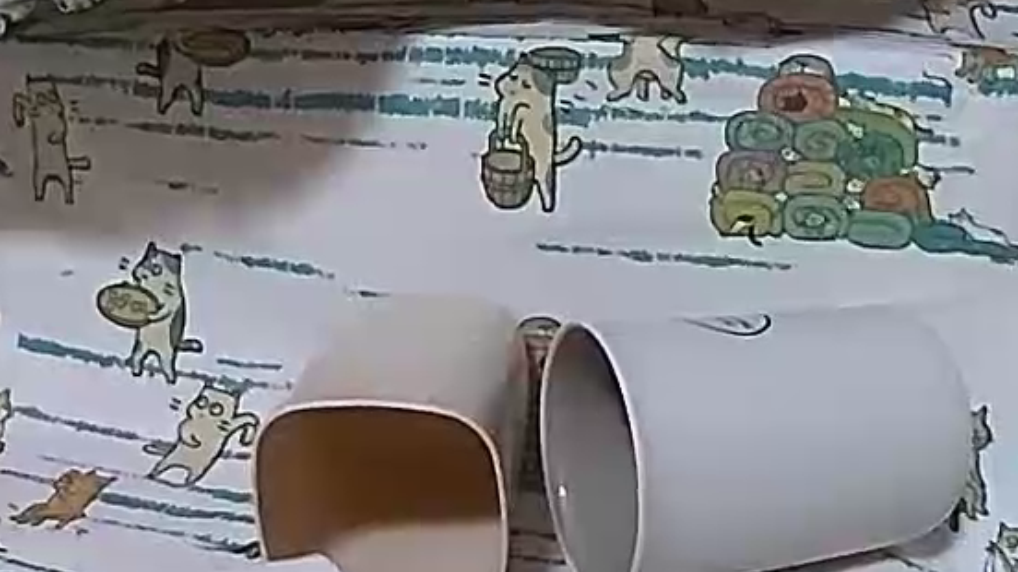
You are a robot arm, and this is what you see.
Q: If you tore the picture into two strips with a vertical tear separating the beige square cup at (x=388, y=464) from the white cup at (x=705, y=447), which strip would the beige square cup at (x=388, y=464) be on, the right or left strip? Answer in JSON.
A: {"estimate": "left"}
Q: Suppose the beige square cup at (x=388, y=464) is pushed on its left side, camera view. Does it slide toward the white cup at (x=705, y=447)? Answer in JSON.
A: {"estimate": "yes"}
